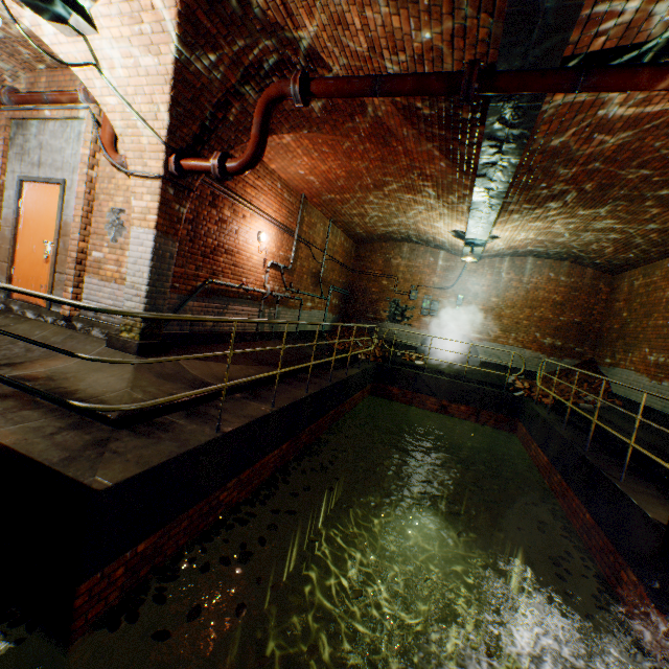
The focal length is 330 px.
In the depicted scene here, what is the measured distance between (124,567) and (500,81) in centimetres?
579

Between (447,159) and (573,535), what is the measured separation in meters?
6.54

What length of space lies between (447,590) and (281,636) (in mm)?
4596

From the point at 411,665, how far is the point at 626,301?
11104 mm

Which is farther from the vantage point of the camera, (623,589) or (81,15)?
(623,589)

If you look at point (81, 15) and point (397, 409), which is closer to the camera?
point (81, 15)

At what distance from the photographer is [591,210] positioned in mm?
7359

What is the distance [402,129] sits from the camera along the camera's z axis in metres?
5.48

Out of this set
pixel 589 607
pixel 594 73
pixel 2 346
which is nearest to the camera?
pixel 594 73

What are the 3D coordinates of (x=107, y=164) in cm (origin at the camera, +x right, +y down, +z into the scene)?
(-368, -275, 541)

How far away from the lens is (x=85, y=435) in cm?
319

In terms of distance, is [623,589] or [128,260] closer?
[623,589]

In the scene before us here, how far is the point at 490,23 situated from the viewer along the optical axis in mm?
3078

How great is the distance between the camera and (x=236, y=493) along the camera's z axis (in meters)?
4.48

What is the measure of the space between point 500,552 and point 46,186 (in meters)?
13.4

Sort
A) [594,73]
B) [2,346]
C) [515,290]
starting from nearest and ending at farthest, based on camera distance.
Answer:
[594,73] → [2,346] → [515,290]

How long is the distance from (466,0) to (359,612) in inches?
406

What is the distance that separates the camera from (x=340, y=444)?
9414mm

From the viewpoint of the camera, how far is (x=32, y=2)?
12.0 ft

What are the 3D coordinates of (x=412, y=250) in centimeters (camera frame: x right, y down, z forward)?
(317, -343, 1362)

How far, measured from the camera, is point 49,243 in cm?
573

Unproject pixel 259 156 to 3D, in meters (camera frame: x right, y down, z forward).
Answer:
(-0.98, -2.33, 4.38)

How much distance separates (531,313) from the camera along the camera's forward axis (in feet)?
40.3
